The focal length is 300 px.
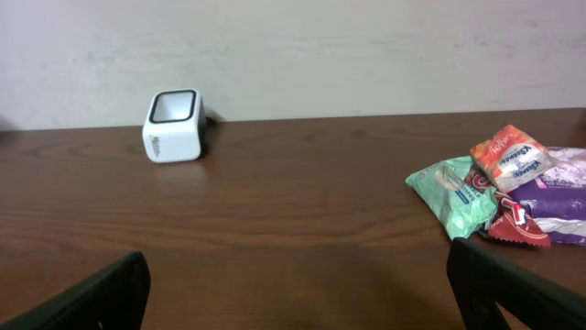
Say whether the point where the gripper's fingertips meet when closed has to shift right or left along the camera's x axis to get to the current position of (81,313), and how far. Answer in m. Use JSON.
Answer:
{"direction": "left", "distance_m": 0.047}

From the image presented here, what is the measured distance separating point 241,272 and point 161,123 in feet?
0.965

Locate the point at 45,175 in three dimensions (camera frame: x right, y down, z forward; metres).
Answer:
(-0.400, 0.019, 0.480)

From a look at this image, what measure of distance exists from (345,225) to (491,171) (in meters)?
0.165

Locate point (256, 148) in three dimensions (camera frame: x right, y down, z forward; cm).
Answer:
(-5.8, -2.5, 51.7)

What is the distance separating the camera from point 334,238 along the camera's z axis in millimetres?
328

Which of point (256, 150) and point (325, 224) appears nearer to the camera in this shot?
point (325, 224)

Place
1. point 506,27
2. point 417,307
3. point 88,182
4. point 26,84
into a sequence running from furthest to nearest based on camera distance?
point 26,84 → point 506,27 → point 88,182 → point 417,307

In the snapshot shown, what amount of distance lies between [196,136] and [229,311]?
290 millimetres

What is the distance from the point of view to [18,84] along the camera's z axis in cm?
60.7

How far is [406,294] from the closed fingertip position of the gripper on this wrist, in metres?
0.216

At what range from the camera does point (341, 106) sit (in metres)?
0.601

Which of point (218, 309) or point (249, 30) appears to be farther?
point (249, 30)

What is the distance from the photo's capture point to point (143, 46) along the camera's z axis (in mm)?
556

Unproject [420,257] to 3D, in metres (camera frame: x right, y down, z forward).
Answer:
(0.132, 0.094, 0.299)

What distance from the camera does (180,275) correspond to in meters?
0.297

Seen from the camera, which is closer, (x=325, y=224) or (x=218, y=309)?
(x=218, y=309)

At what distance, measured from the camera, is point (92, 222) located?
14.74 inches

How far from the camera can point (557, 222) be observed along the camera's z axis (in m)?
0.281

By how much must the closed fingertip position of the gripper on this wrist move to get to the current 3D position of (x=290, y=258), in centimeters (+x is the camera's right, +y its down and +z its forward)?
(0.1, 6.4, 21.3)

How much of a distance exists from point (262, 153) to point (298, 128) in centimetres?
11.0

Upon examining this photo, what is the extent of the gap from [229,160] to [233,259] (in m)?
0.210

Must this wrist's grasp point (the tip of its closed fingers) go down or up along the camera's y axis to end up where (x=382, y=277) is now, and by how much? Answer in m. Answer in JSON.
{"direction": "down", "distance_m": 0.073}

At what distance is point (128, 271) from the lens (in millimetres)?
85

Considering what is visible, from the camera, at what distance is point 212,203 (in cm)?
39.4

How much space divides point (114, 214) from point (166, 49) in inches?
12.96

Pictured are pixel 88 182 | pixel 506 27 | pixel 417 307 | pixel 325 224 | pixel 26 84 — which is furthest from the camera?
pixel 26 84
